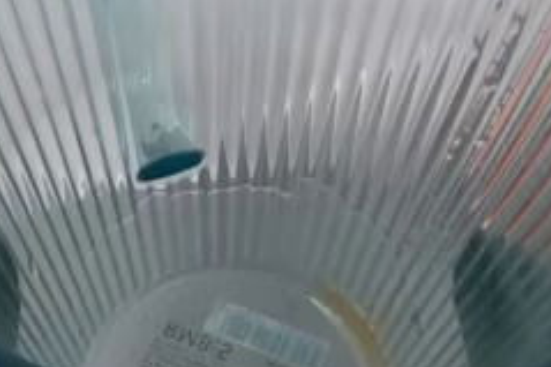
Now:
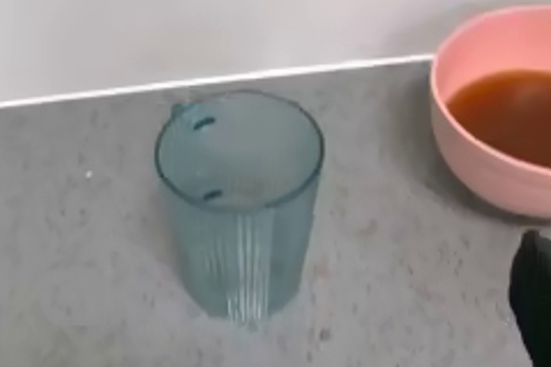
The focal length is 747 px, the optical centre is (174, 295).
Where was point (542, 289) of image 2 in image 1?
on the gripper
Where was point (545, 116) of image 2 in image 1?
out of view
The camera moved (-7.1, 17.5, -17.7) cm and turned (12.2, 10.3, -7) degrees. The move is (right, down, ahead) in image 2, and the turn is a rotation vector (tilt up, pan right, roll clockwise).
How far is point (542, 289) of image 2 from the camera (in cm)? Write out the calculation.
Match in image 1: it moves with the camera, so can't triangulate
Estimated depth: about 11.2 cm
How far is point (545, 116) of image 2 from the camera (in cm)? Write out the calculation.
Match in image 1: out of view, so can't triangulate
Estimated depth: about 48.0 cm
